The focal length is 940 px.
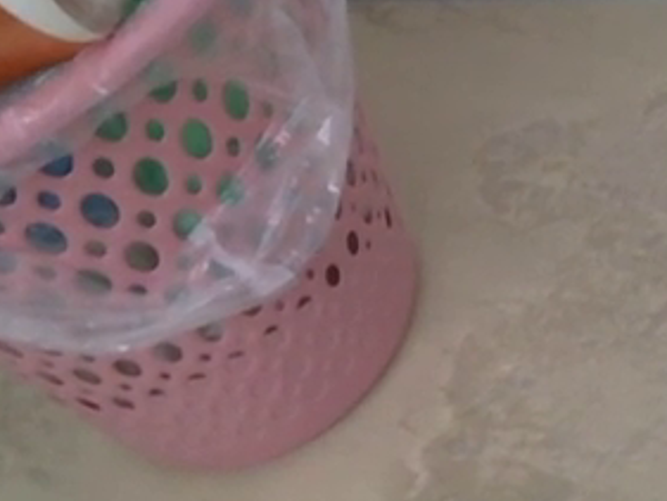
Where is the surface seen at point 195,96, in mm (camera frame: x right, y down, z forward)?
(-43, -49, 304)

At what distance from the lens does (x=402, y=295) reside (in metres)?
0.488

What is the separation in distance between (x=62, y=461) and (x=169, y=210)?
0.267 m

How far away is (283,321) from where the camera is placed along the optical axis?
40.7 centimetres

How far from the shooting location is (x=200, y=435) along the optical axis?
0.442 m

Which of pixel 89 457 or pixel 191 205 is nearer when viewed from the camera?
pixel 191 205

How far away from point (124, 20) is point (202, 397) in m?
0.185

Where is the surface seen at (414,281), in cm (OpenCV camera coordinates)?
(4.4, 1.7, 50.8)

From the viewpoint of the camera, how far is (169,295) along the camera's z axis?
1.145 feet

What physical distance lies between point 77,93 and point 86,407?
19.3 cm

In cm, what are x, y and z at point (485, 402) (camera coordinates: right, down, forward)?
(7.5, 7.5, 45.6)

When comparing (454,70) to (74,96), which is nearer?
(74,96)

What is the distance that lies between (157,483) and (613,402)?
0.240 metres

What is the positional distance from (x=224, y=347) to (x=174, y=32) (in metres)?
0.151

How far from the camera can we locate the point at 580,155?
1.743 feet

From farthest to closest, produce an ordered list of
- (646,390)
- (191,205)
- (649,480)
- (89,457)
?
(89,457) > (646,390) > (649,480) > (191,205)

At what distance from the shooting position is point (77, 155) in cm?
28.9

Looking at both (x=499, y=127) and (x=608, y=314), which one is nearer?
(x=608, y=314)

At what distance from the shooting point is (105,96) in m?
0.280

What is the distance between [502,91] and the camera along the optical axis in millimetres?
591

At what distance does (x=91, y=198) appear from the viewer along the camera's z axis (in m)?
0.305

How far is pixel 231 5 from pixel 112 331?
12.8cm

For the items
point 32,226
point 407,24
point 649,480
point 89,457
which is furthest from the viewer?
point 407,24
